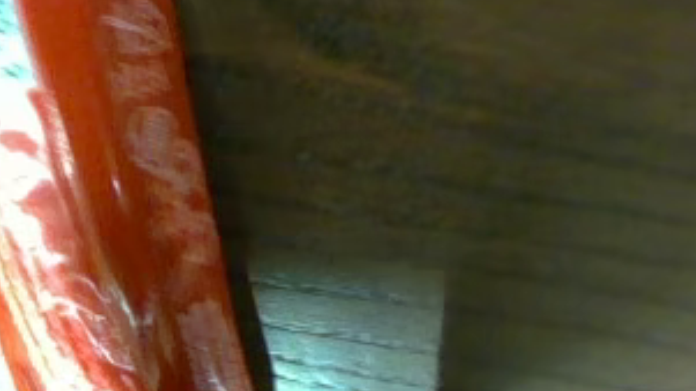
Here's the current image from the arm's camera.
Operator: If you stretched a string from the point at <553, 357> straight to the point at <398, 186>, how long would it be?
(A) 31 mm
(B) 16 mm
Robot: (A)
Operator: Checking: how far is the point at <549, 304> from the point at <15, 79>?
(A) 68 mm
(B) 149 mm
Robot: (A)
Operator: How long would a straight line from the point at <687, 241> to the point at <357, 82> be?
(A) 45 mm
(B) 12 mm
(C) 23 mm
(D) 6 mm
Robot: (A)
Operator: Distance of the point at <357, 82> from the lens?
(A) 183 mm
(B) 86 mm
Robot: (B)
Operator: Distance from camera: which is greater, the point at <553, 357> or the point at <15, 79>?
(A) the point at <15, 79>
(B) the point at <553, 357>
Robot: (B)
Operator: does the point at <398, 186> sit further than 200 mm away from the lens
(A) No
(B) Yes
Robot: (A)
